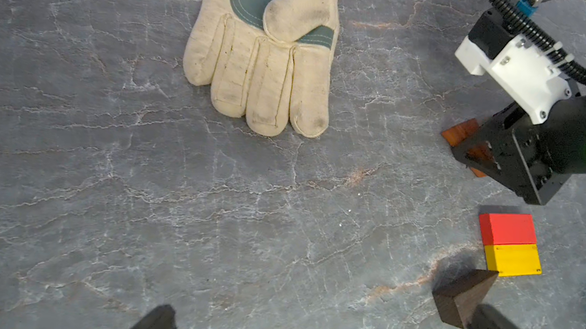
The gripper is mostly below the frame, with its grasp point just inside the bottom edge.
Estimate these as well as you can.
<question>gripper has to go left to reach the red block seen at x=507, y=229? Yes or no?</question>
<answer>no</answer>
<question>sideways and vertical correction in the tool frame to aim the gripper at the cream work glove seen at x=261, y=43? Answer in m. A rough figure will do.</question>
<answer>left: 0.05m and up: 0.05m</answer>
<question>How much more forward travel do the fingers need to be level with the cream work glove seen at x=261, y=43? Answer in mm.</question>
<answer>roughly 238mm</answer>
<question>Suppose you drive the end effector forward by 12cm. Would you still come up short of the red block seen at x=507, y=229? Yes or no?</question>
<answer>yes</answer>
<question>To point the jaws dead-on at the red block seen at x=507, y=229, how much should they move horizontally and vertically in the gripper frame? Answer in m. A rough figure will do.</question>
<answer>right: 0.20m and down: 0.12m</answer>
